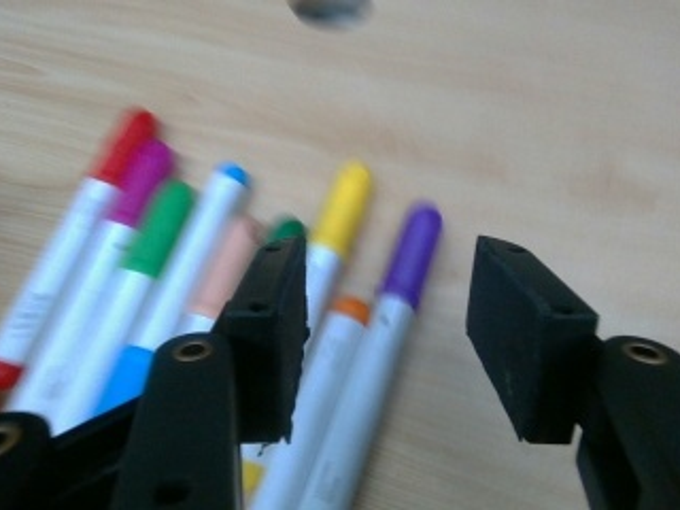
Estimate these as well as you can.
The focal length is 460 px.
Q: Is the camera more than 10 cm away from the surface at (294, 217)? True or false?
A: true
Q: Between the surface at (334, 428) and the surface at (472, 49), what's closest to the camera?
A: Looks like the surface at (334, 428).
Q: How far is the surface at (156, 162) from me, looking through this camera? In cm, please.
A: Approximately 20.8 cm.
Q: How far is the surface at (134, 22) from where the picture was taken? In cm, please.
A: Somewhere near 28.0 cm.
